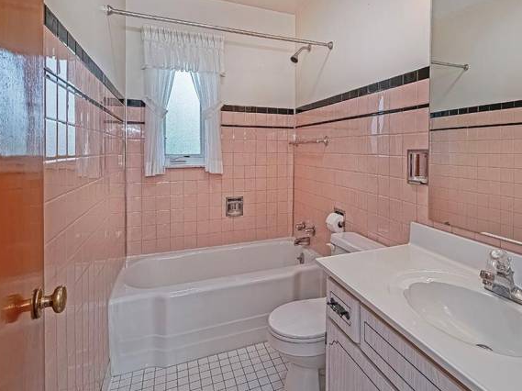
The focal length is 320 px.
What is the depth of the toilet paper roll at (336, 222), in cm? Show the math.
Endpoints: (334, 211), (334, 233)
Real size ~ 14.3 cm
Apparent size = 233 - 211 = 22 px
Distance = focal length * real size / apparent size = 320 * 14.3 / 22 = 208.0 cm
